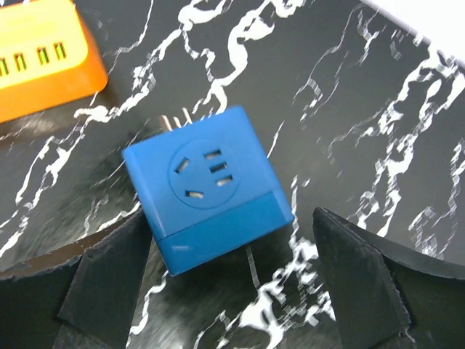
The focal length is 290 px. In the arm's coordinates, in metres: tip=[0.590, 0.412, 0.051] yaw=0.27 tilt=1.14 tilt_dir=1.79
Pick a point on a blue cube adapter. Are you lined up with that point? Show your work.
Blue cube adapter: at (208, 189)
Where the gripper would land if it went straight down: (231, 214)
Gap right in the image: about -0.012 m
Gap up in the image: about 0.006 m
Image right, in the arm's axes = (cos(yaw), sin(yaw)) = (cos(0.27), sin(0.27)) = (0.964, 0.267)
Image up, in the arm's axes = (-sin(yaw), cos(yaw)) = (-0.267, 0.964)
Move = gap right * image right + gap up * image up = -0.012 * (0.964, 0.267) + 0.006 * (-0.267, 0.964) = (-0.013, 0.003) m
New position = tip + move = (0.590, 0.412) + (-0.013, 0.003) = (0.577, 0.415) m
Length of the move = sqrt((-0.013)^2 + 0.003^2) = 0.013 m
Lined up (within 0.02 m)? 0.013 < 0.02, so yes
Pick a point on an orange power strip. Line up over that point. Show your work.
Orange power strip: at (52, 67)
Where the gripper would land if it went straight down: (231, 214)
Gap right in the image: about -0.101 m
Gap up in the image: about 0.082 m
Image right, in the arm's axes = (cos(yaw), sin(yaw)) = (cos(0.27), sin(0.27)) = (0.964, 0.267)
Image up, in the arm's axes = (-sin(yaw), cos(yaw)) = (-0.267, 0.964)
Move = gap right * image right + gap up * image up = -0.101 * (0.964, 0.267) + 0.082 * (-0.267, 0.964) = (-0.119, 0.052) m
New position = tip + move = (0.590, 0.412) + (-0.119, 0.052) = (0.471, 0.464) m
Length of the move = sqrt((-0.119)^2 + 0.052^2) = 0.130 m
Lined up already (within 0.02 m)? 0.130 >= 0.02, so no
